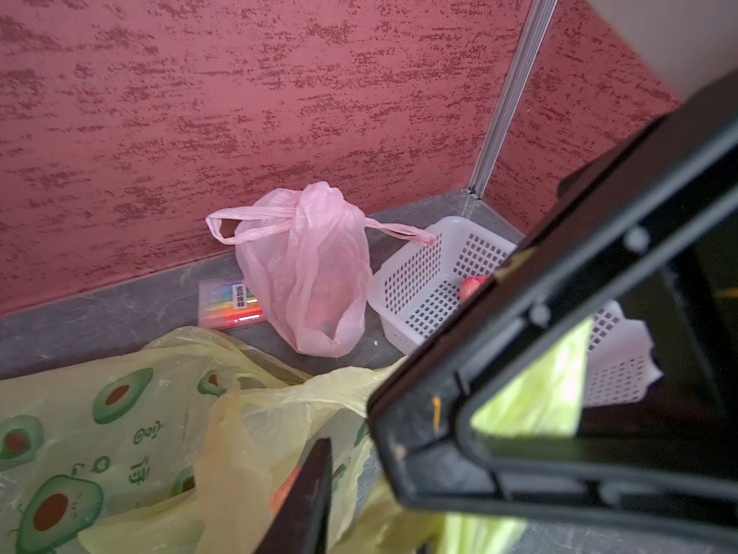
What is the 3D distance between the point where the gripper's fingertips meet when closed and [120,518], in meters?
0.35

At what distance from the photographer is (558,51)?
0.62 meters

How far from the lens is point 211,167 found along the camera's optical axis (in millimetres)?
489

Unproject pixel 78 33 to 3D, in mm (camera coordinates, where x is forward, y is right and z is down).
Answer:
(332, -310, -244)

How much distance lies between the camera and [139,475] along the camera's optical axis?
326 millimetres

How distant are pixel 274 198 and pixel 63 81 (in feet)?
0.82

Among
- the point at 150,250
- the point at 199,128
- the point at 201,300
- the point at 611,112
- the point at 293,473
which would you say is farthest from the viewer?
the point at 611,112

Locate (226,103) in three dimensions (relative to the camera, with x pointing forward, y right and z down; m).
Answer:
(0.443, -0.203, -0.232)

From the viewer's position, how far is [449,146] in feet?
2.41

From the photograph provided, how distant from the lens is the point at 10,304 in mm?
470

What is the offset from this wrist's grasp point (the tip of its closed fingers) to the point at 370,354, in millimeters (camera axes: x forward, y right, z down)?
(378, 2, 60)

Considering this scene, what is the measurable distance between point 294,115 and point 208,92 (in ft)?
0.42

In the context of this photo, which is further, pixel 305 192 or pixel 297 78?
pixel 297 78

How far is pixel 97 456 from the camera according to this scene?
32.6cm

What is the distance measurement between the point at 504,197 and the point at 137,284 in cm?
83.4

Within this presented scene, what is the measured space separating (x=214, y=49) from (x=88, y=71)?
5.52 inches

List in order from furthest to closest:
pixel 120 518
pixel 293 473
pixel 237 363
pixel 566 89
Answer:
1. pixel 566 89
2. pixel 237 363
3. pixel 120 518
4. pixel 293 473

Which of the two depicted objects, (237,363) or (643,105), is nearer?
(237,363)

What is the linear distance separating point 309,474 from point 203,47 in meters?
0.49

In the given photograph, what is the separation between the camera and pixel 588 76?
0.59 m

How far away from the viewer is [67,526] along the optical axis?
292 millimetres

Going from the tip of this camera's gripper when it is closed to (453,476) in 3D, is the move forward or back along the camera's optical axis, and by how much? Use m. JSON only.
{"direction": "back", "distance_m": 0.049}

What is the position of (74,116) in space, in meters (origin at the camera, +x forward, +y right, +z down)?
(0.373, -0.352, -0.180)

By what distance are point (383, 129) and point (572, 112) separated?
15.40 inches

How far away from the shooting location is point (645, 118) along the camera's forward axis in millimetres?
538

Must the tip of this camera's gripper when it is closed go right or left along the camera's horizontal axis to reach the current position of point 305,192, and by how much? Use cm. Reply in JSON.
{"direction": "left", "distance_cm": 8.4}

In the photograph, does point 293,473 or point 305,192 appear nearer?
point 293,473
